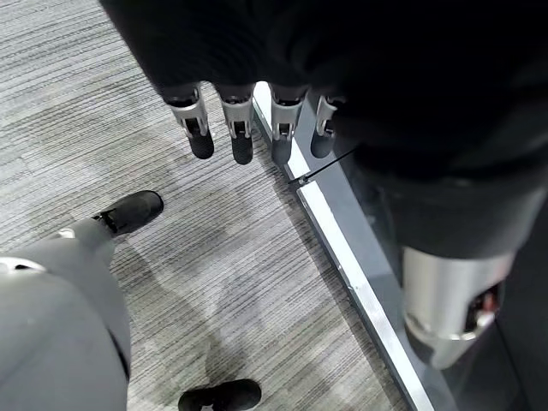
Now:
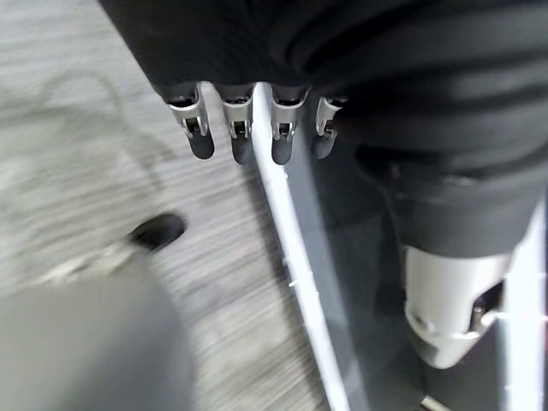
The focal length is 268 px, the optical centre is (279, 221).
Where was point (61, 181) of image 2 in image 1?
[180, 337]
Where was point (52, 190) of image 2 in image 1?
[175, 347]
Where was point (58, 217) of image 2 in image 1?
[182, 368]
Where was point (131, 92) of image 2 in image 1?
[222, 246]
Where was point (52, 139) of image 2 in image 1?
[170, 305]
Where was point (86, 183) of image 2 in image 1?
[199, 333]
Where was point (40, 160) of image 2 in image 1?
[163, 324]
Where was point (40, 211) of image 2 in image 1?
[168, 367]
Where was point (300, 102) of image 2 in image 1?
on the gripper
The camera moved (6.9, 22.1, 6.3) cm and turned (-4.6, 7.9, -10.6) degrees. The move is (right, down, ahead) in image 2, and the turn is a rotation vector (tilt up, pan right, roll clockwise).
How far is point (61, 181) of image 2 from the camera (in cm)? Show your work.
Match in image 1: (180, 337)
Lens distortion: small
With the camera's turn undone = (180, 337) rotated by (4.6, -7.9, 10.6) degrees = (120, 295)
Parallax in y = 295 − 181 = 114 px
Pixels from centre = 295 − 221 = 74 px
Depth = (focal length × move down − pixels from centre × move ahead) / parallax = (268 × 22.1 − 74 × 6.3) / 114 = (5922.8 − 466.2) / 114 = 5456.6 / 114 = 47.9 cm
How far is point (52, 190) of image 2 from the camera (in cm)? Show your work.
Match in image 1: (175, 347)
Lens distortion: small
With the camera's turn undone = (175, 347) rotated by (4.6, -7.9, 10.6) degrees = (113, 304)
Parallax in y = 304 − 190 = 114 px
Pixels from centre = 304 − 221 = 83 px
Depth = (focal length × move down − pixels from centre × move ahead) / parallax = (268 × 22.1 − 83 × 6.3) / 114 = (5922.8 − 522.9) / 114 = 5399.9 / 114 = 47.4 cm
